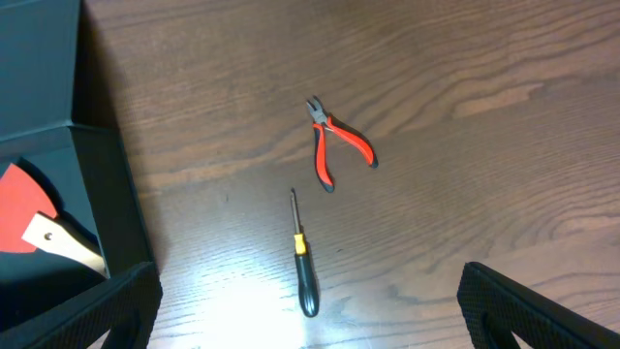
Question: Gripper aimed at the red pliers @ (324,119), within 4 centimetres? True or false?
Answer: true

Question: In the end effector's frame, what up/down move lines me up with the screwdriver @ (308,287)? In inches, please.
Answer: down 8.0 inches

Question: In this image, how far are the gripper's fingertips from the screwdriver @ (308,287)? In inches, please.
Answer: approximately 11.5 inches

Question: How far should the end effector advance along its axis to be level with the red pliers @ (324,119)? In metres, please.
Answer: approximately 0.286 metres

